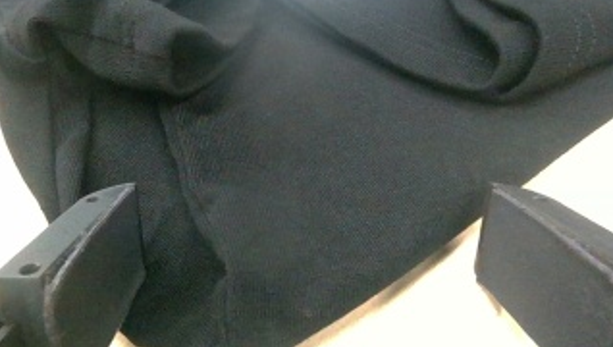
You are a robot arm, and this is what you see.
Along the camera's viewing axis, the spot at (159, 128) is 10.2 cm out.
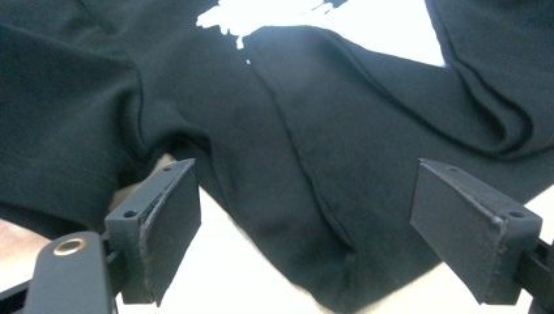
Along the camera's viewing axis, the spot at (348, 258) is 11.2 cm out.
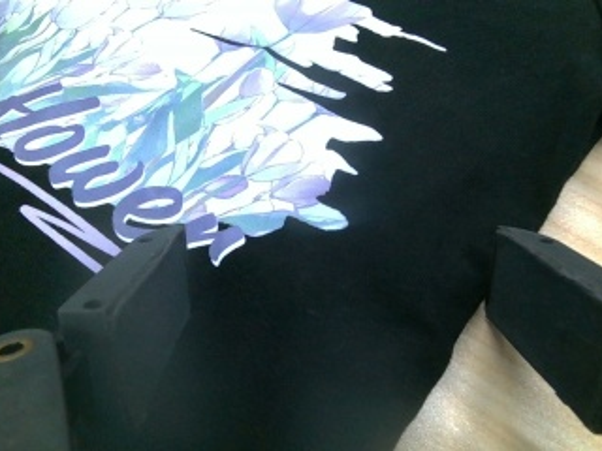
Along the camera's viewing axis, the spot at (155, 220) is 11.4 cm out.
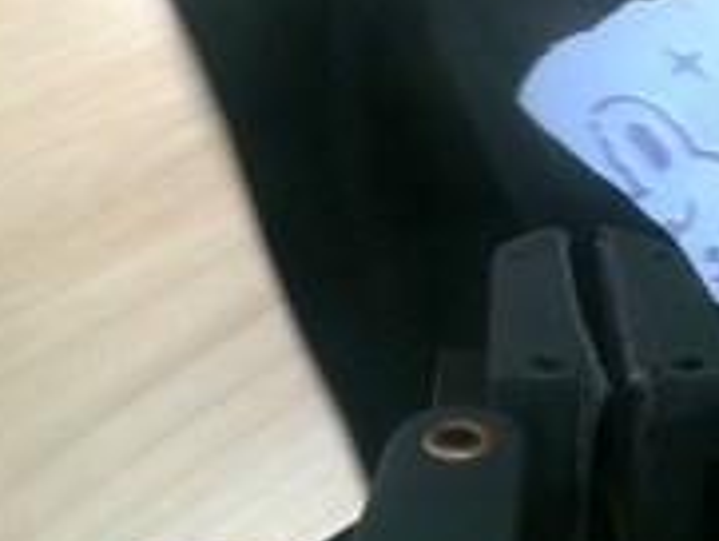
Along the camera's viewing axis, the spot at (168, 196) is 20.9 cm out.
